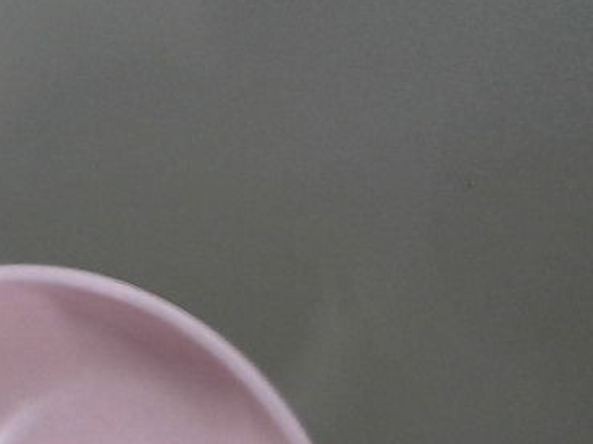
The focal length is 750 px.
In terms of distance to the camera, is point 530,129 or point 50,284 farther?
point 530,129

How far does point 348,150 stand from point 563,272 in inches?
3.22

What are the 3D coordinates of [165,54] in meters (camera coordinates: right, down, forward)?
(-0.050, -0.064, 0.280)

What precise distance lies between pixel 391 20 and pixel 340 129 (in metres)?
0.042

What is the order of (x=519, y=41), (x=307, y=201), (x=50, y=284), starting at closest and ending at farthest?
1. (x=50, y=284)
2. (x=519, y=41)
3. (x=307, y=201)

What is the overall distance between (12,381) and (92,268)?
100mm

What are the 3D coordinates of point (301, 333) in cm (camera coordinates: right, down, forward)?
(0.2, 4.0, 27.2)

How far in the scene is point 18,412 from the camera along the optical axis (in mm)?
200

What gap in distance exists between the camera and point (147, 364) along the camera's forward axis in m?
0.201

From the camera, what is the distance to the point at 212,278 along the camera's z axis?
28.0 cm

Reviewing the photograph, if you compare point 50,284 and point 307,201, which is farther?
point 307,201

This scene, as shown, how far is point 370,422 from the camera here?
26.7cm

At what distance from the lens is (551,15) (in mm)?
242

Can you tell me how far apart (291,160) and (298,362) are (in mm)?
73

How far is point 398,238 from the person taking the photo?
10.24 inches

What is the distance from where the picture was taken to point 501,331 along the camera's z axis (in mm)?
253

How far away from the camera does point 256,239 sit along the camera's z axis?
27.4cm

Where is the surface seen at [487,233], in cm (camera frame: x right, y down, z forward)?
(6.4, 0.4, 25.2)

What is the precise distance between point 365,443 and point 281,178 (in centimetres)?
9.8

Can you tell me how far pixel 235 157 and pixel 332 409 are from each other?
0.319 ft

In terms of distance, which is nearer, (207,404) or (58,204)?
(207,404)

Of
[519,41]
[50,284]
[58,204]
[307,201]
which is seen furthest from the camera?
[58,204]

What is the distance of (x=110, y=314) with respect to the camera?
0.194 m
